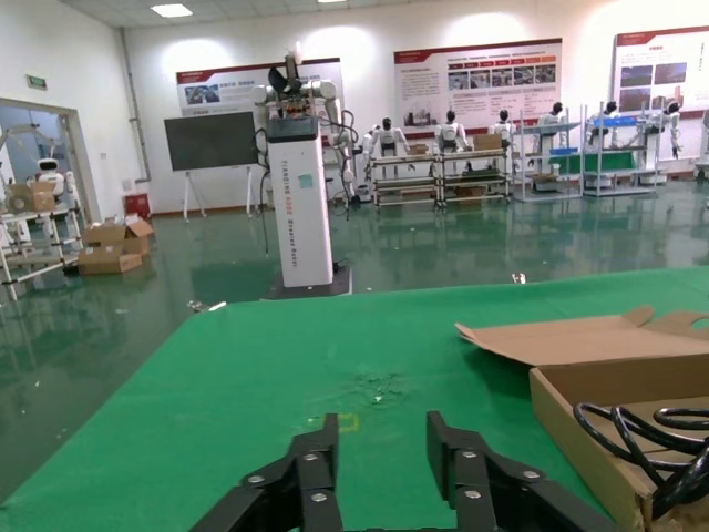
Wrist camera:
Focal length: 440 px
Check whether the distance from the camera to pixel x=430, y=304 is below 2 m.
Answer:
yes
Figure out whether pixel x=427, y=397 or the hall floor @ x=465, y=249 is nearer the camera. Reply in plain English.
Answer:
Looking at the hall floor @ x=465, y=249 and pixel x=427, y=397, what sits nearer the lens is pixel x=427, y=397.
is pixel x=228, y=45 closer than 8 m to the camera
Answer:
yes
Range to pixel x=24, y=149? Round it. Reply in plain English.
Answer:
The depth at pixel x=24, y=149 is 5.1 m.
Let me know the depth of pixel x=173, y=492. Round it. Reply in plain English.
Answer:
The distance from the camera to pixel x=173, y=492 is 0.4 m.
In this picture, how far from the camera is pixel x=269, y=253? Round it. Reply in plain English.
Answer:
Along the camera's viewing axis, pixel x=269, y=253 is 4.5 m out.
